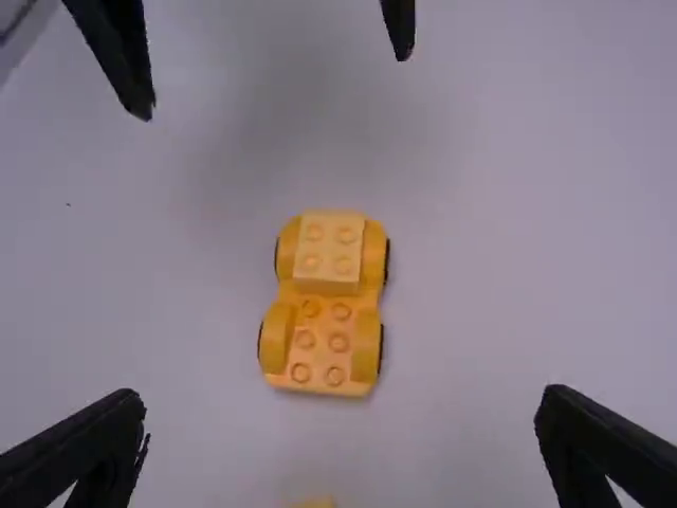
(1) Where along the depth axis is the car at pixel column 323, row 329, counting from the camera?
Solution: ~20.1 cm
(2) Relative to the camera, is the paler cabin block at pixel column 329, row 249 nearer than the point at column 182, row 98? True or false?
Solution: True
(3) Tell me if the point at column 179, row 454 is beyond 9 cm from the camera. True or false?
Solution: True
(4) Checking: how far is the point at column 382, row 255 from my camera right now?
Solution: ~21.2 cm
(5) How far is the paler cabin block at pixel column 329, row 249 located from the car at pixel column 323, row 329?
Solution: ~3.9 cm
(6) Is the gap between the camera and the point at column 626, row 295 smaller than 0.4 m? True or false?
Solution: True
